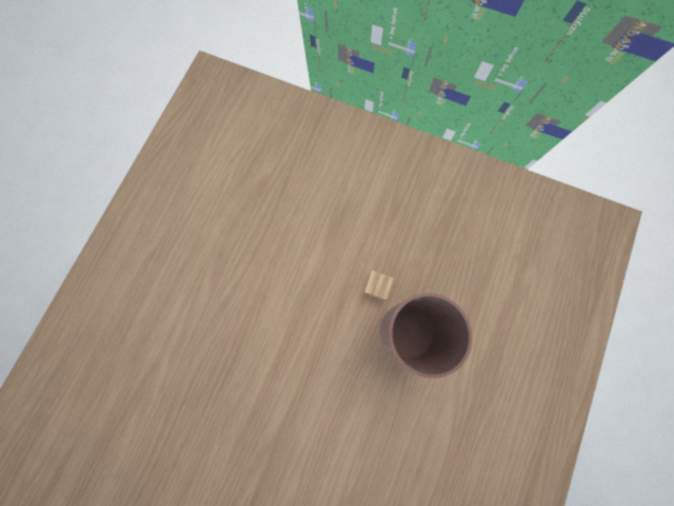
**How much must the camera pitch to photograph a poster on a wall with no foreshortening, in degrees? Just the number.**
78

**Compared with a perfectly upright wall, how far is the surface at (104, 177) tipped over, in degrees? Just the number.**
90

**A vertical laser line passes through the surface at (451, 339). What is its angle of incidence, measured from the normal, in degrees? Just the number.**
88

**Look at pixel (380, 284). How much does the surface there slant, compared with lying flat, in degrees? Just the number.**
0

